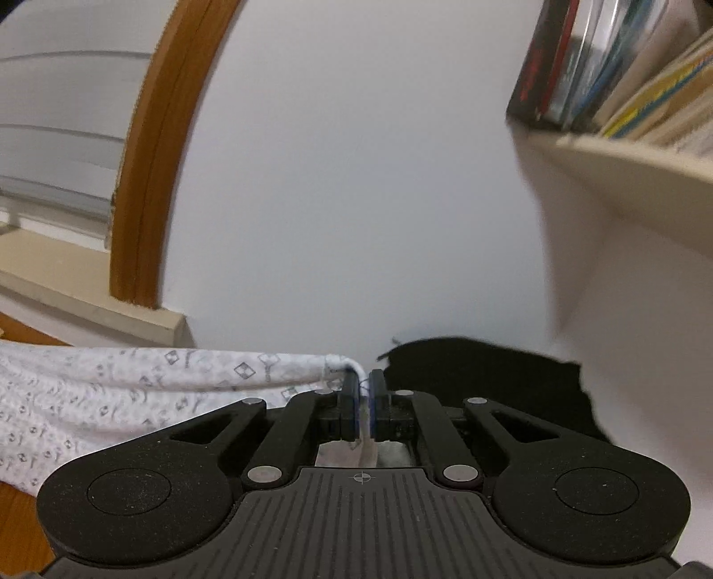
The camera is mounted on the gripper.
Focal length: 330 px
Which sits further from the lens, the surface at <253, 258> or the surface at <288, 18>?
surface at <253, 258>

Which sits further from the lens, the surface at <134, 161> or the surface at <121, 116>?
surface at <121, 116>

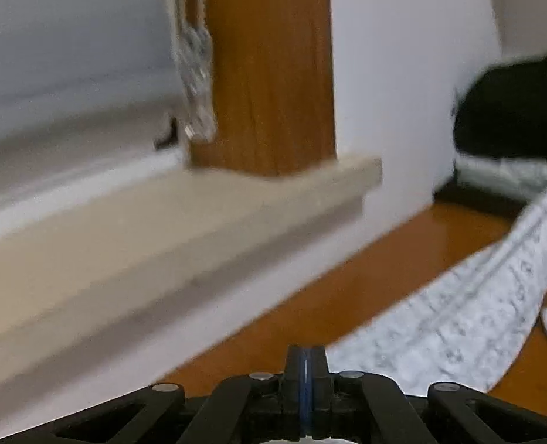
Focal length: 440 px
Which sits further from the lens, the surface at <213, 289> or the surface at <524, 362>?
surface at <213, 289>

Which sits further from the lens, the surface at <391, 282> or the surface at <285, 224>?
surface at <391, 282>

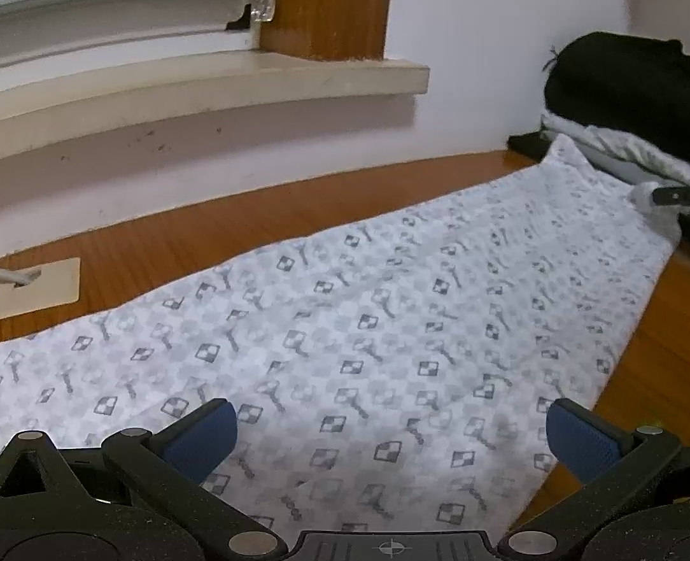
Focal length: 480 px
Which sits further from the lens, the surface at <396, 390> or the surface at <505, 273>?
surface at <505, 273>

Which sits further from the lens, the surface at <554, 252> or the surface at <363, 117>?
surface at <363, 117>

